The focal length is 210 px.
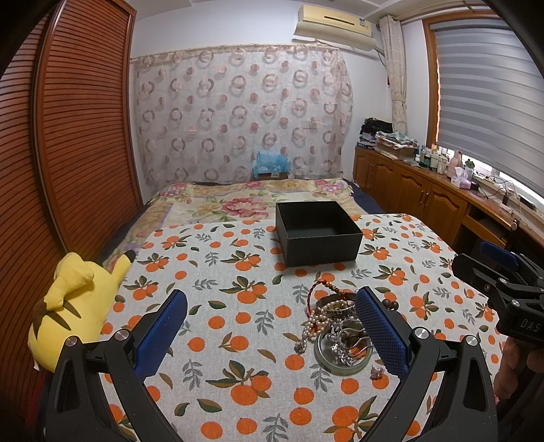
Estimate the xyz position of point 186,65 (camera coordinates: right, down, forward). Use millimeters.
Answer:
(-849, -1652, 1465)

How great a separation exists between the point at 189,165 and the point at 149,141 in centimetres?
54.1

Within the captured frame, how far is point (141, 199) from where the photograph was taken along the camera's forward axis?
47.93 inches

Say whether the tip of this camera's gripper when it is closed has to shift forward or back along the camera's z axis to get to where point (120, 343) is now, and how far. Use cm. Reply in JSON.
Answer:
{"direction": "back", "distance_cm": 7.5}

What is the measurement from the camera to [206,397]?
0.156 meters

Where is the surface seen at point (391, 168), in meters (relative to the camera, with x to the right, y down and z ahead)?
(1.086, -0.568, 1.621)

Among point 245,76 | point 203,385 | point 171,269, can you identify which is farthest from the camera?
point 245,76

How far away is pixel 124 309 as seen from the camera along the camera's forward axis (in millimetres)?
240

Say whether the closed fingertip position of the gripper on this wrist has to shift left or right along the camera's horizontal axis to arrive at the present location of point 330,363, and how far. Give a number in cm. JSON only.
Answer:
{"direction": "right", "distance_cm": 6.6}

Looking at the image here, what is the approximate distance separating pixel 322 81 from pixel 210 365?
237.7 centimetres

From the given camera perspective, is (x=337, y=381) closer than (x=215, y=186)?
Yes

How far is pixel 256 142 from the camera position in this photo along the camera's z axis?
6.656 ft

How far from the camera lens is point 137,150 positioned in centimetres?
179.7

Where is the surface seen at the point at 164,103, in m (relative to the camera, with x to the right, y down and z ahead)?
(-1.084, -1.291, 1.621)

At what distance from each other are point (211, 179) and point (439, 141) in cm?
238.8

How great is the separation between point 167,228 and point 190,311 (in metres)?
0.249

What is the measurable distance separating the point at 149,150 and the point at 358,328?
2364 mm

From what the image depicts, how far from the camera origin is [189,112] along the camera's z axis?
173.2 cm

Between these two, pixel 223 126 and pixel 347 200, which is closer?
pixel 347 200

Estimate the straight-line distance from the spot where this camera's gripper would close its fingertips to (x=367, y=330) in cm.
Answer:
6.5

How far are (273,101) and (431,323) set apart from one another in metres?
2.168

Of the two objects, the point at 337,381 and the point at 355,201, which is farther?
the point at 355,201

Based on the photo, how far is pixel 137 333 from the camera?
0.066 m

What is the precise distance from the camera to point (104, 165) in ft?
2.498

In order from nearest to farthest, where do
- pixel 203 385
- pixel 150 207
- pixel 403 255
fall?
pixel 203 385 → pixel 403 255 → pixel 150 207

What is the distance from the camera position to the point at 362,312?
0.330 feet

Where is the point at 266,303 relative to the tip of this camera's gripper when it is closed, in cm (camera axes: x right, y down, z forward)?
(-0.7, 6.4, 14.2)
